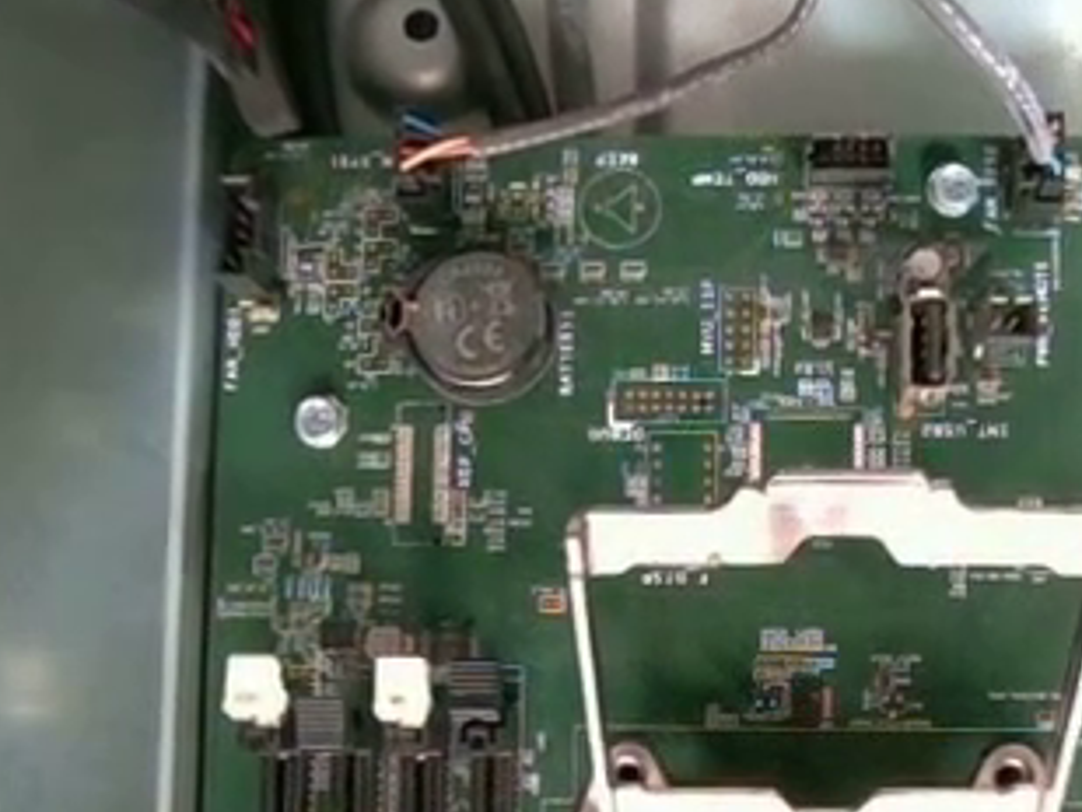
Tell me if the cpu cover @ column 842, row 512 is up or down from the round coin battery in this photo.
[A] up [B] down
[B] down
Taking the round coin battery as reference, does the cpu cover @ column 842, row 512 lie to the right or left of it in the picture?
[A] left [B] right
[B] right
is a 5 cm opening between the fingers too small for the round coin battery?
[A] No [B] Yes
[A] No
